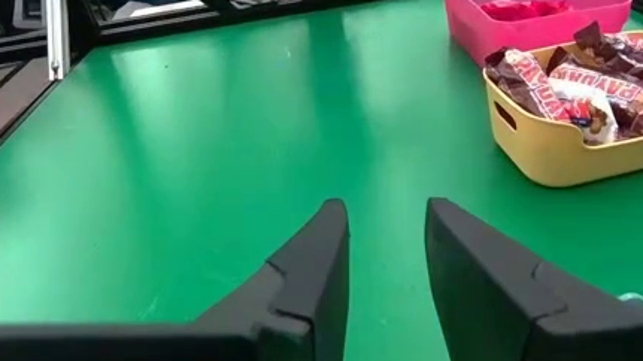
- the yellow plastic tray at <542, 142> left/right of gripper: Right.
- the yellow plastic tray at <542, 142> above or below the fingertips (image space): Above.
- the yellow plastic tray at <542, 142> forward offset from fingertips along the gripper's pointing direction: 7.4 inches.
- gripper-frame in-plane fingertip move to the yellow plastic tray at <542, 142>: Right by 4.6 inches, then down by 1.9 inches.
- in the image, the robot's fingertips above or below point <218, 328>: Above.
